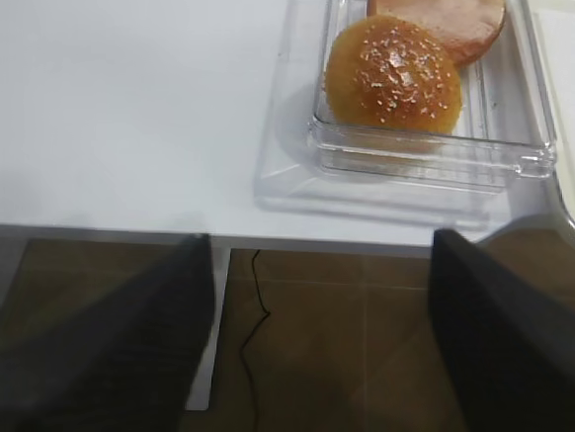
Input: Horizontal alignment with the smooth seedless bun seen at (441,3) requires moving which way, left or right? Format: JSON
Output: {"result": "right"}
